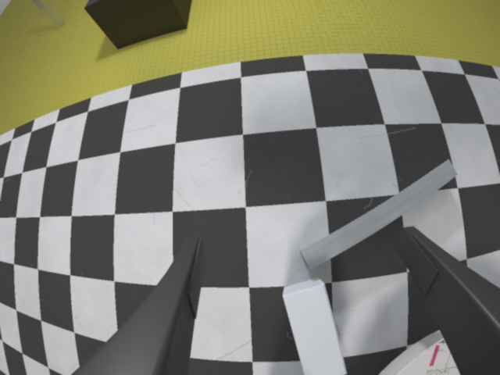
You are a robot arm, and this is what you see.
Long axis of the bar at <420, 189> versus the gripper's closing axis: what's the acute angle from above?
25 deg.
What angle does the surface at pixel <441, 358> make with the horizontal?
0 deg.
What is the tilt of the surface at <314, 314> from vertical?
90 deg.
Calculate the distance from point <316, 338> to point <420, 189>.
10.1 centimetres.
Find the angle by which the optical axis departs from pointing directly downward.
17 deg.
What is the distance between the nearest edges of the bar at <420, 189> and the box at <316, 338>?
0.7 centimetres.
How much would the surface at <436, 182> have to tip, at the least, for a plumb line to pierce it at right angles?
0 deg.
